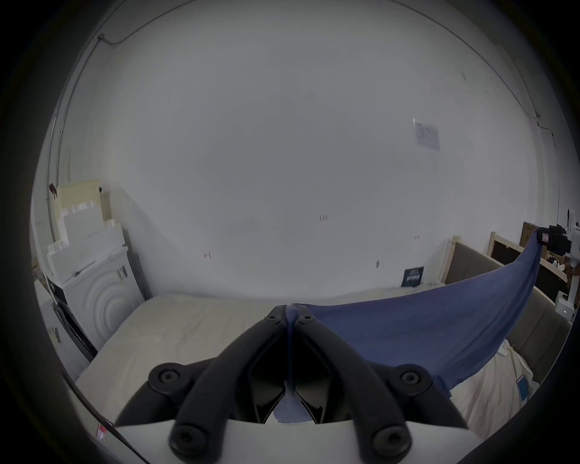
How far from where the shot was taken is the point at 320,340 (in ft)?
0.228

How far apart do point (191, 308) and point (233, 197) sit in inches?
25.93

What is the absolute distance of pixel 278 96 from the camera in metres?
0.662

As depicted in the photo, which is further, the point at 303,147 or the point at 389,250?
the point at 389,250

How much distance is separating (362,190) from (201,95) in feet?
3.291

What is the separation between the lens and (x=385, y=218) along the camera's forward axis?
2.746 feet

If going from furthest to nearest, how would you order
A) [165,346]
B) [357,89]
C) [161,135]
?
[161,135] > [357,89] > [165,346]

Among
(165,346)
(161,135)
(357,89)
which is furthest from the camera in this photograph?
(161,135)

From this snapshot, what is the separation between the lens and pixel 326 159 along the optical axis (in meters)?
0.756

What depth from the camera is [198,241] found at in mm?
876

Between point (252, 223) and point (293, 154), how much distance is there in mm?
392

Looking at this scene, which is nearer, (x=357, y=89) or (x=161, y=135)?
(x=357, y=89)

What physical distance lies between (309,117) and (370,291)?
102.2 cm

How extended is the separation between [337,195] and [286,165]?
0.284m

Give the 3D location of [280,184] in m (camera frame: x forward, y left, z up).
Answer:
(0.791, 0.049, 0.228)

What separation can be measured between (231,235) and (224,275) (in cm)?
25.8

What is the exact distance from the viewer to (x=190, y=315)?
73.8 cm

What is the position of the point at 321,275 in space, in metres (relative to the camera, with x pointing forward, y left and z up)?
(0.922, -0.174, -0.236)

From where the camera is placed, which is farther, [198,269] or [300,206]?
[198,269]

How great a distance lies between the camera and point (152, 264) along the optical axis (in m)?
0.931

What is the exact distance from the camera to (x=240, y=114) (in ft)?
2.256

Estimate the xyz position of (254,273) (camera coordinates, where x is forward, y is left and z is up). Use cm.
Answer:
(92.1, 20.0, -22.8)

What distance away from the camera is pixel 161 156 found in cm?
73.3
